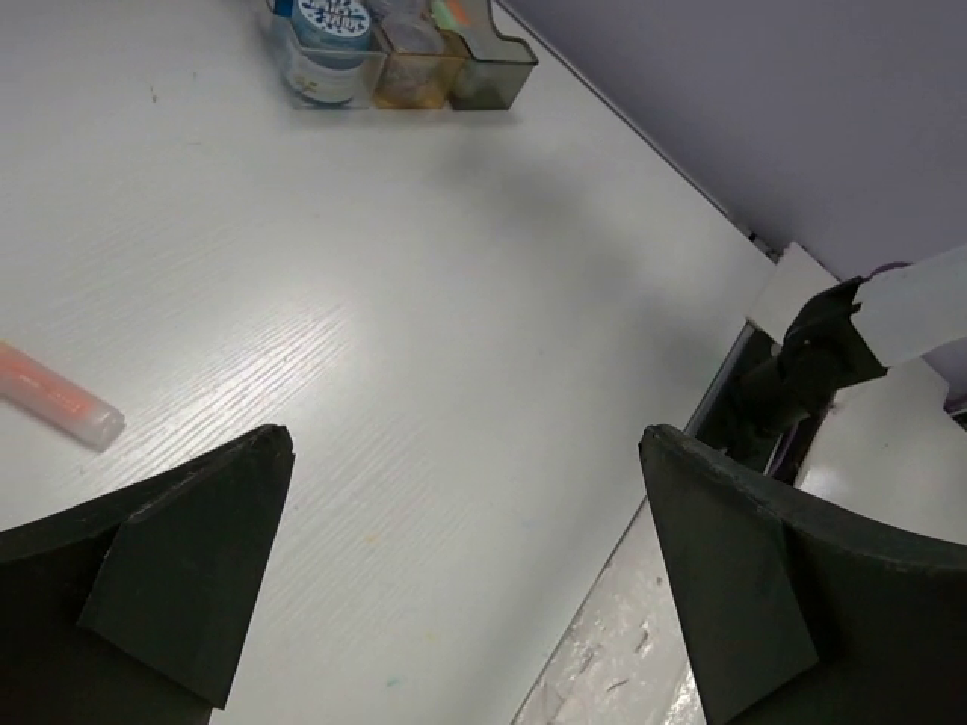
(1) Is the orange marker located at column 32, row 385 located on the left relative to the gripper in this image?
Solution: yes
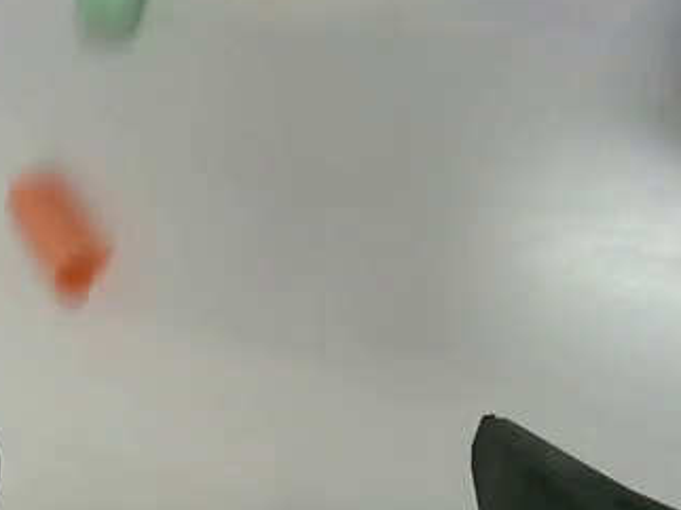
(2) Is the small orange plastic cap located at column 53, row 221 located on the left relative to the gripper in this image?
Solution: yes
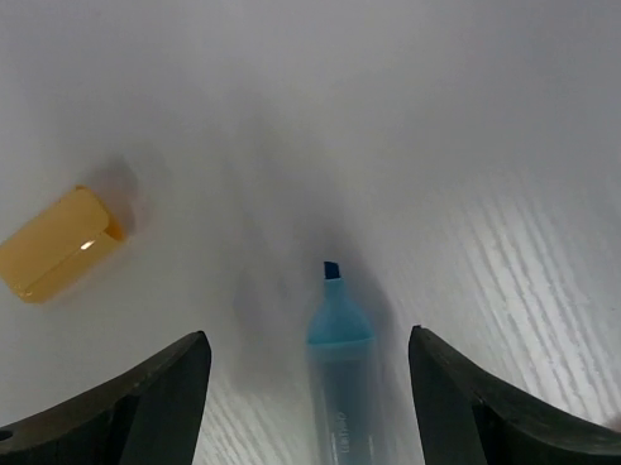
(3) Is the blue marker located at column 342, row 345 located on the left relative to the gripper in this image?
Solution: no
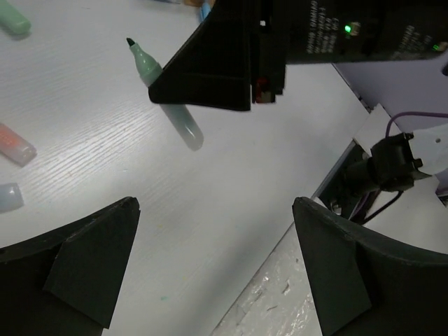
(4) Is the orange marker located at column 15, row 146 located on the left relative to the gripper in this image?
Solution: yes
